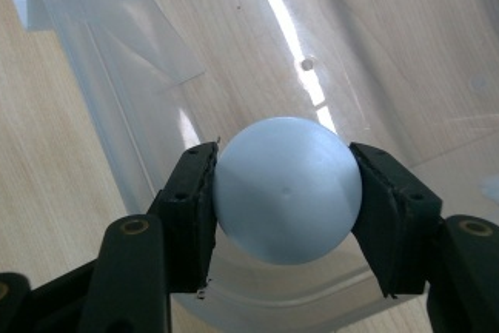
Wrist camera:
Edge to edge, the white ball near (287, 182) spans 37 mm.
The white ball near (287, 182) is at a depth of 81 mm.
